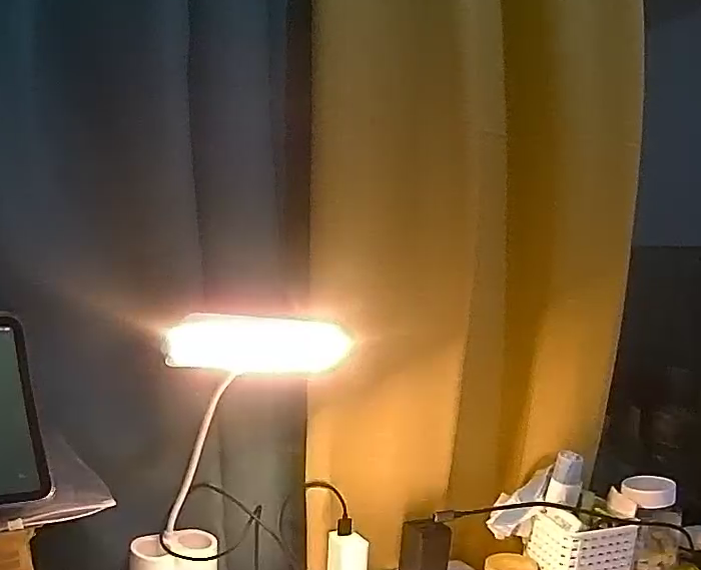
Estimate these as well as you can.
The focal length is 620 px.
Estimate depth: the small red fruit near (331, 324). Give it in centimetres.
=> no small red fruit in this image
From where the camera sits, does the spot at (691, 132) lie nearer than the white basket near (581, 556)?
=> no
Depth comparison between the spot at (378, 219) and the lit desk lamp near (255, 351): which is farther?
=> the spot at (378, 219)
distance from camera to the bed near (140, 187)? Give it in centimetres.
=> not in the image
